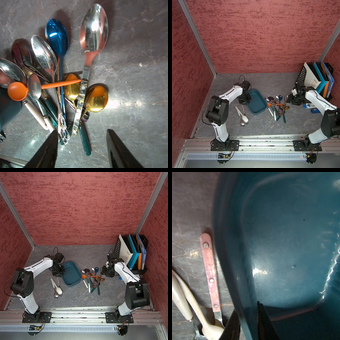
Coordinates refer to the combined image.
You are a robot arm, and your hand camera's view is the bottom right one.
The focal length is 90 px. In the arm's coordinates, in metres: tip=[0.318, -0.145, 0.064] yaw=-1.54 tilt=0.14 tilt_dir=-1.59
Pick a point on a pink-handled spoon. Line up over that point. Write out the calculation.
Pink-handled spoon: at (209, 270)
Where the gripper would land: (244, 277)
Error right in the image: about -0.044 m
Error up in the image: about 0.018 m
Image right, in the arm's axes = (cos(yaw), sin(yaw)) = (cos(-1.54), sin(-1.54)) = (0.031, -1.000)
Image up, in the arm's axes = (-sin(yaw), cos(yaw)) = (1.000, 0.031)
Move = error right * image right + error up * image up = -0.044 * (0.031, -1.000) + 0.018 * (1.000, 0.031) = (0.017, 0.045) m
Target = tip + move = (0.318, -0.145) + (0.017, 0.045) = (0.335, -0.100) m
Length of the move = sqrt(0.017^2 + 0.045^2) = 0.048 m
Lined up before the move (within 0.02 m)? 0.048 >= 0.02, so no
